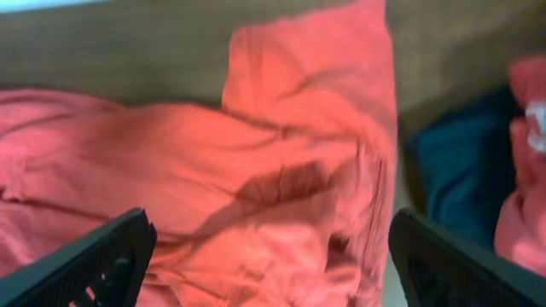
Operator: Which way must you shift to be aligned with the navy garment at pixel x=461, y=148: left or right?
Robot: right
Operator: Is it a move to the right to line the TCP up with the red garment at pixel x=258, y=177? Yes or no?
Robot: No.
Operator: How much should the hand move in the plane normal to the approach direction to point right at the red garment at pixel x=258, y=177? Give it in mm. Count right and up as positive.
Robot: -15, -89
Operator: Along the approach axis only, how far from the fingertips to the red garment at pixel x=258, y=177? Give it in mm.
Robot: 209
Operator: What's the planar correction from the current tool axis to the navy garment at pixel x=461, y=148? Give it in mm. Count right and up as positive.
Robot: 171, -28
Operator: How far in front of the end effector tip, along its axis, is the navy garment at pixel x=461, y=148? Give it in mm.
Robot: 155
